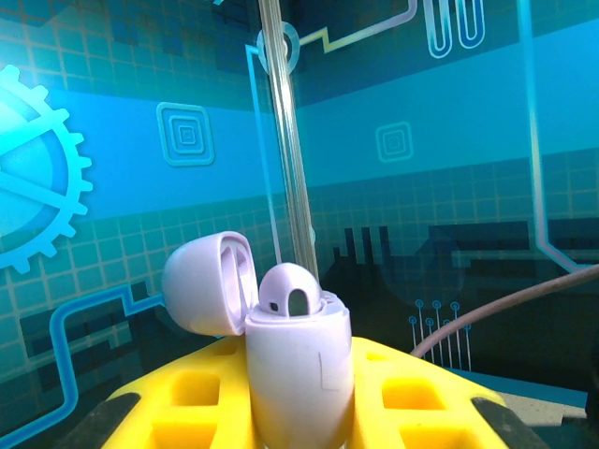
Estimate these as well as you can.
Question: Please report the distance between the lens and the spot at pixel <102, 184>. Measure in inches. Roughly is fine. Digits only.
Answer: 22

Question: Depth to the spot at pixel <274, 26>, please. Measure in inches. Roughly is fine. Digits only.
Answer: 33

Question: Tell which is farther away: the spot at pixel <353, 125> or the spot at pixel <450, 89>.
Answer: spot at pixel <353, 125>

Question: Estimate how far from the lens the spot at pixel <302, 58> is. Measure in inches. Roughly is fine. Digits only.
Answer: 33

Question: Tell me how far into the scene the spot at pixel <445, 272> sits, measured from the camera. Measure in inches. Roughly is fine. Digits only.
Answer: 29

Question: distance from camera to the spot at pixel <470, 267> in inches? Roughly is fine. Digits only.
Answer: 28

